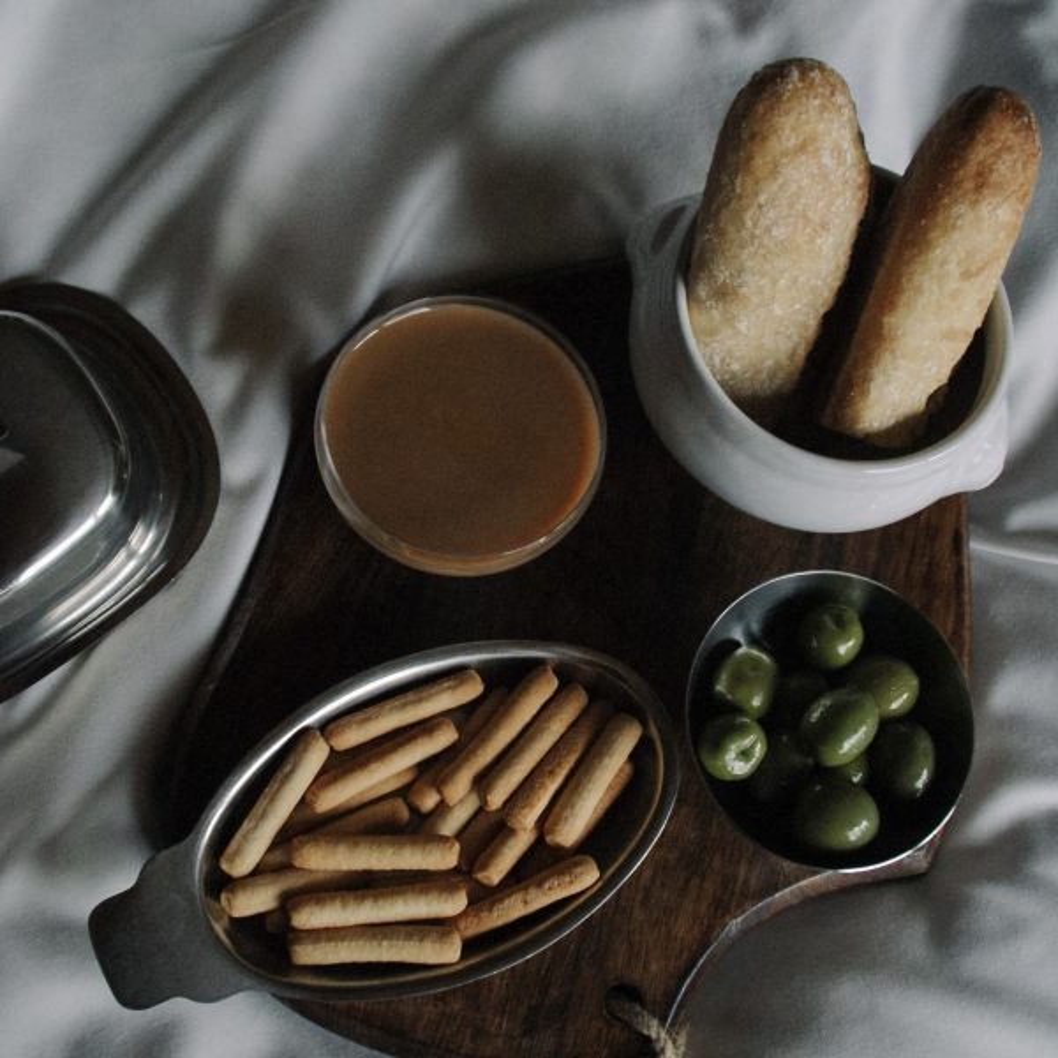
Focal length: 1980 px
Input: Width across the glass cup rim, please. [inches] No need to be exact.
Output: Around 4 in.
Input: Jaw opening for the metal oval dish located at <244, 958> (inches)? No need to be exact.
Output: Around 4 in.
Input: What's the white ceramic bowl's width (inches)? No need to be exact.
Output: Around 5 in.
Input: Estimate the actual length of the metal oval dish located at <244, 958>. [inches] No need to be exact.
Output: Around 7 in.
Input: Before the grasp: does the green olive located at <834, 815> fit within a 0.4 in grip aperture? Return a boolean.
Output: False
Input: Tell me how far into the scene the white ceramic bowl sits, measured from the camera. [inches] No need to be exact.
Output: Around 23 in.
